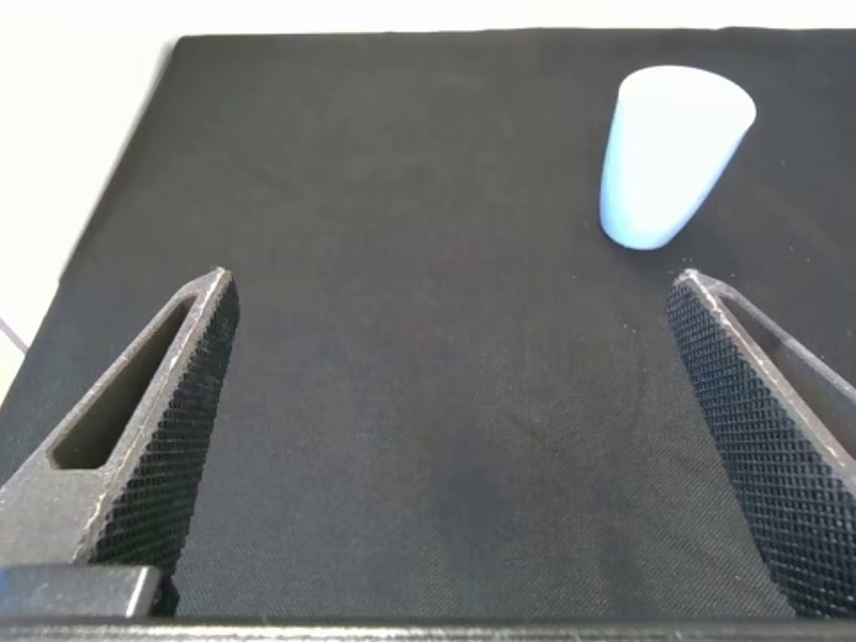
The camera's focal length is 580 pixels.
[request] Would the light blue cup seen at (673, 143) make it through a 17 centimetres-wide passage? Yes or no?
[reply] Yes
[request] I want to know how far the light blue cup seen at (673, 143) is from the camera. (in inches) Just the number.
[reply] 13
